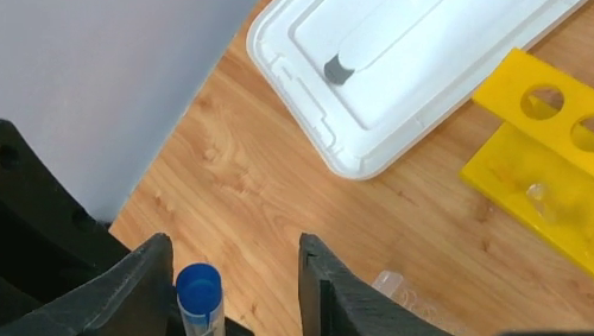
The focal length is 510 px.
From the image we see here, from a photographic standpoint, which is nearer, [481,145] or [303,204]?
[481,145]

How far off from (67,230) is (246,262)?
0.334 m

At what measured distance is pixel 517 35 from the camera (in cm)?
40.2

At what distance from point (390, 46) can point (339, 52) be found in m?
0.048

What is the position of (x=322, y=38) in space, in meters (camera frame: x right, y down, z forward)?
(0.023, -0.124, 0.497)

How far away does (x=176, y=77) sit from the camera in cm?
60.3

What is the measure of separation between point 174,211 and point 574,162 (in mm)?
386

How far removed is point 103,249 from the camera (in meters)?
0.165

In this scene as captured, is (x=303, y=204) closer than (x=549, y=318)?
No

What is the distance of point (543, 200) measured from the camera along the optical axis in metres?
0.295

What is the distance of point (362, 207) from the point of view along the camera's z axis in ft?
1.434

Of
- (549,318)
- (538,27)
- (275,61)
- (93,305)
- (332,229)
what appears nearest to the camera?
(93,305)

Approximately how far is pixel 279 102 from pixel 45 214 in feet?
1.221

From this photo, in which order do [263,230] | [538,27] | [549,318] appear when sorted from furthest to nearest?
[263,230]
[538,27]
[549,318]

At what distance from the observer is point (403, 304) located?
1.291ft

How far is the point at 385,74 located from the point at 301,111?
8.4 cm

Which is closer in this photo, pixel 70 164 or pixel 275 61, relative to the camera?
pixel 275 61

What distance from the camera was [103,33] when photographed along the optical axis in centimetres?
51.4

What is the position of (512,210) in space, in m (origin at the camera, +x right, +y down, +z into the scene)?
(0.149, 0.030, 0.366)

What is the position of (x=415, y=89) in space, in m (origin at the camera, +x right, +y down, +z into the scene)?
(0.097, -0.065, 0.435)

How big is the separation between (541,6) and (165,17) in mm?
361

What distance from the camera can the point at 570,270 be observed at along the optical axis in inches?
13.85

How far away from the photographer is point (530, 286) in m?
0.361
